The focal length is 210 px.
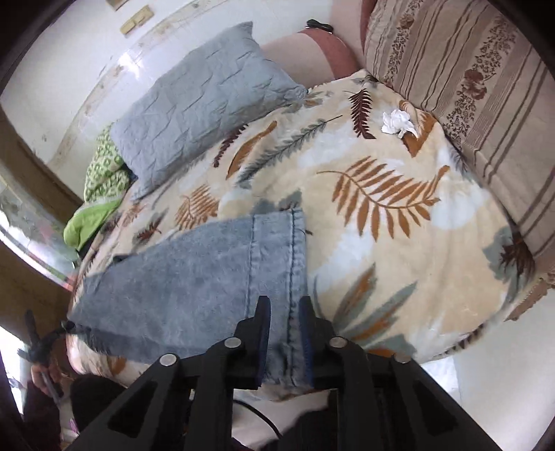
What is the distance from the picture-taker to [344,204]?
0.843 ft

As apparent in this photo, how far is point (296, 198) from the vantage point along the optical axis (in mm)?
300

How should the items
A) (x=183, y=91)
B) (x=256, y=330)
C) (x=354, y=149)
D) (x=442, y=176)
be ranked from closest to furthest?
(x=256, y=330)
(x=442, y=176)
(x=354, y=149)
(x=183, y=91)

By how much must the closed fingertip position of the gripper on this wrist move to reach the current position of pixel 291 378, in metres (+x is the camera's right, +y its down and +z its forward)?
(0.009, 0.091, 0.045)

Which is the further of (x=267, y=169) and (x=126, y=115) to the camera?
(x=126, y=115)

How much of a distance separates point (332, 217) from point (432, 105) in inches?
11.19

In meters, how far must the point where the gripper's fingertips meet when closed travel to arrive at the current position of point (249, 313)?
0.096

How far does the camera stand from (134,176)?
0.703 meters

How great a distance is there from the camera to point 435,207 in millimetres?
191

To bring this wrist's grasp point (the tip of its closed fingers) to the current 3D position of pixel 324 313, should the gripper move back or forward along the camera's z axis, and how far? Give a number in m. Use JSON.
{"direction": "forward", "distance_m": 0.071}

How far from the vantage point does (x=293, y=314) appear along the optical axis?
0.197 meters

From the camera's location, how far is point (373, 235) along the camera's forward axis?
0.219 m

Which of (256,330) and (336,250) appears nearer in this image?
(256,330)

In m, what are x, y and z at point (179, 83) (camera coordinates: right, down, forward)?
(-0.318, -0.504, 0.463)

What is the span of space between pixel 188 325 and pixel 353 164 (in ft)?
1.033

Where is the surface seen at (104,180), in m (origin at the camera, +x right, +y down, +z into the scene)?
(-0.735, -0.265, 0.624)

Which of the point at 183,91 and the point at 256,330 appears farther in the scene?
the point at 183,91

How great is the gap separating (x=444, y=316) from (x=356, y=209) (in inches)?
6.25

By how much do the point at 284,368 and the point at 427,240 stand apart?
0.634 feet

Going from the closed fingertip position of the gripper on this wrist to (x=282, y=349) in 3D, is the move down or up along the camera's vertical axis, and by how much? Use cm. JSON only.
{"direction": "down", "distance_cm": 6.5}

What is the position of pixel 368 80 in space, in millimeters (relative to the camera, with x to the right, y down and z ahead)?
(234, -441, 409)

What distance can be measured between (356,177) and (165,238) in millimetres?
381

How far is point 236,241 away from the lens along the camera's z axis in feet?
0.877

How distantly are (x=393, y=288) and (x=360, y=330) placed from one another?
0.052 metres

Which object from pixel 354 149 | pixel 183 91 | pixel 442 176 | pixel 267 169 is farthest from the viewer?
pixel 183 91

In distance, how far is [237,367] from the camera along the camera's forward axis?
0.067 meters

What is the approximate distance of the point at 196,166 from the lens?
527 mm
